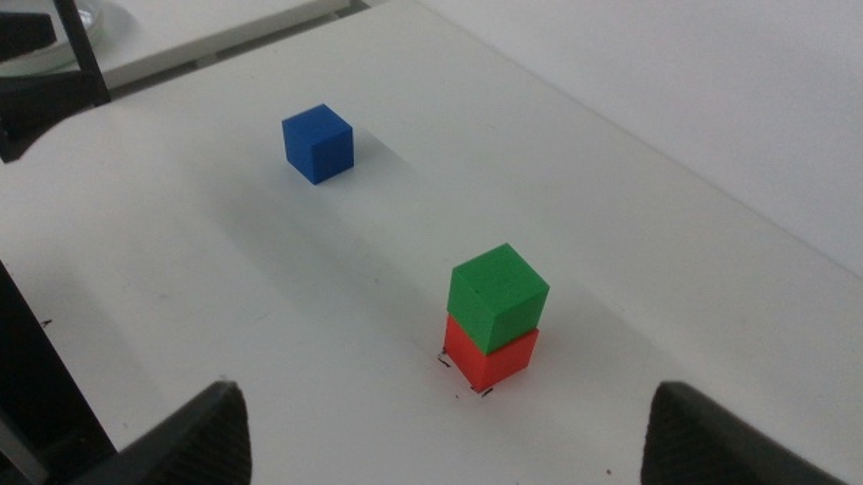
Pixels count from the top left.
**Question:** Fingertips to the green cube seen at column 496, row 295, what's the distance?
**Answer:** 32.7 centimeters

